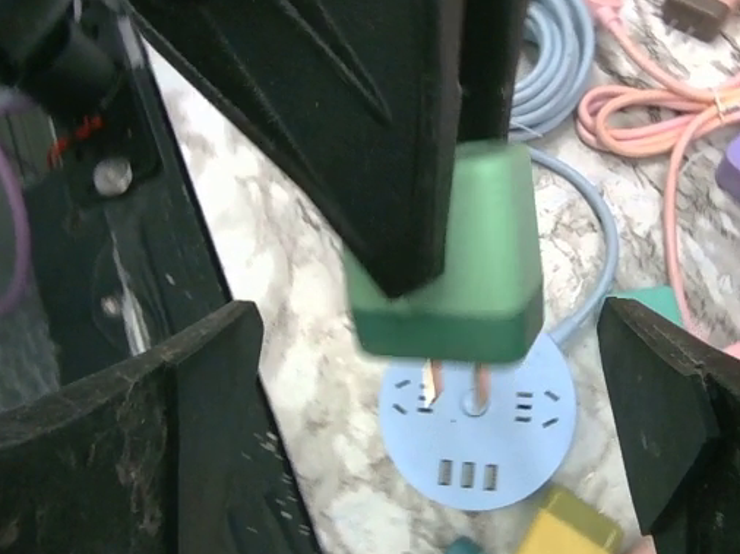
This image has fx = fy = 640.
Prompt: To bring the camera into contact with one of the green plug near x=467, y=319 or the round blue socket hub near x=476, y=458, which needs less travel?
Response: The green plug.

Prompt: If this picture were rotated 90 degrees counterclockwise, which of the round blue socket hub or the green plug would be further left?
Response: The green plug.

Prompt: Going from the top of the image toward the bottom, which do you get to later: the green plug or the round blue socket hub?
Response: The round blue socket hub.

